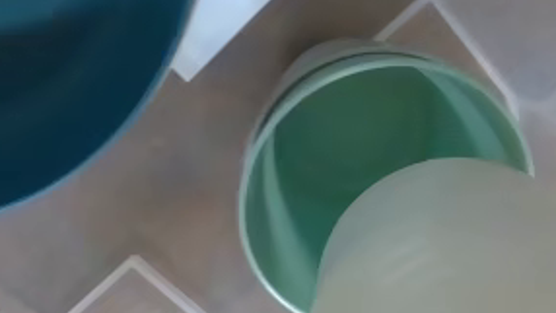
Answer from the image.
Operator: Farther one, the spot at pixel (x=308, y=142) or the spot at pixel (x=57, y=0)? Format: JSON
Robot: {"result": "spot at pixel (x=308, y=142)"}
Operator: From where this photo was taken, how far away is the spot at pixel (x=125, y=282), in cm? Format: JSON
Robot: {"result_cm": 29.5}
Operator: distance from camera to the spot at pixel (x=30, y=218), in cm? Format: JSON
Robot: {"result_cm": 28.5}
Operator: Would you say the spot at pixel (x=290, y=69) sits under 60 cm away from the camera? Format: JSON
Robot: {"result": true}
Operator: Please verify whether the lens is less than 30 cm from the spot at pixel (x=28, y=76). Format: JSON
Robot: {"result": true}
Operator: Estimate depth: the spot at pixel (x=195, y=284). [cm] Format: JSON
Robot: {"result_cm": 29.6}
